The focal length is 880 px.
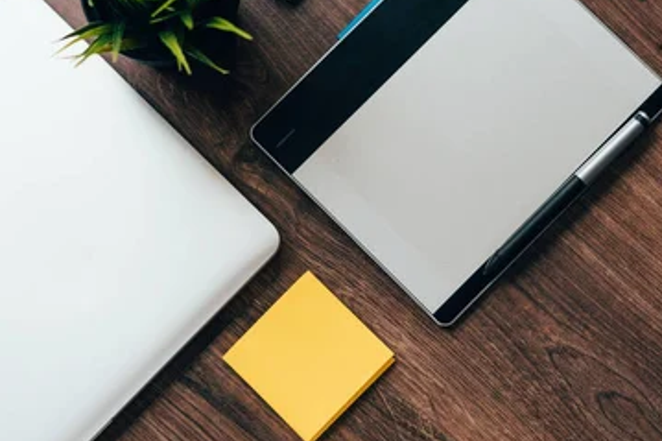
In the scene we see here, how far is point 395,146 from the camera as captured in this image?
72 cm

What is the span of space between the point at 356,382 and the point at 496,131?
233mm

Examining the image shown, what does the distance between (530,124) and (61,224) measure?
0.38 meters

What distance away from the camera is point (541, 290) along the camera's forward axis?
0.73 meters

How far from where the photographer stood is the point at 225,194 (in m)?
0.71

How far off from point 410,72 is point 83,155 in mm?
268

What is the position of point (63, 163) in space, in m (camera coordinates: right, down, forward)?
(-0.21, -0.04, 0.70)

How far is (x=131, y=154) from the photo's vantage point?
707 millimetres

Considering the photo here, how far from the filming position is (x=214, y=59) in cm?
70

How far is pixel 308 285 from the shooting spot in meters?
0.73

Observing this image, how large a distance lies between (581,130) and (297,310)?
0.90 feet

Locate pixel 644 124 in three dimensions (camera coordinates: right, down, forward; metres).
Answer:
(0.26, -0.08, 0.71)

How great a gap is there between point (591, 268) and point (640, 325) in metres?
0.06

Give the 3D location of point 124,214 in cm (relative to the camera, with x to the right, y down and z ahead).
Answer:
(-16, 0, 70)

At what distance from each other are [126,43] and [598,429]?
0.48 metres

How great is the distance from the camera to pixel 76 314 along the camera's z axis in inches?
27.2

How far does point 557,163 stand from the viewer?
0.71 metres

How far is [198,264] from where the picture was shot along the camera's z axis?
698 millimetres
